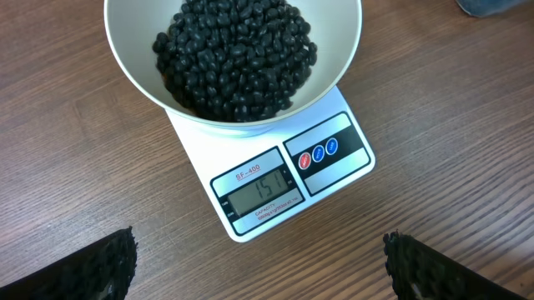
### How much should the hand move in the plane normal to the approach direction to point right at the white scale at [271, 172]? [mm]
3 mm to the right, 52 mm down.

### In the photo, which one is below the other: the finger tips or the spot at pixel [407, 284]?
The spot at pixel [407, 284].

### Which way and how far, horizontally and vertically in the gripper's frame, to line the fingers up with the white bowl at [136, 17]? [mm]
98 mm to the left, 73 mm up.

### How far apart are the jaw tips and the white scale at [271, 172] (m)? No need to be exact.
0.15 m.

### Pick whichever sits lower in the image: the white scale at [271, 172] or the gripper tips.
The gripper tips.

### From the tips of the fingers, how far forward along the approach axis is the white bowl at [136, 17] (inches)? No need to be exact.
6 in.

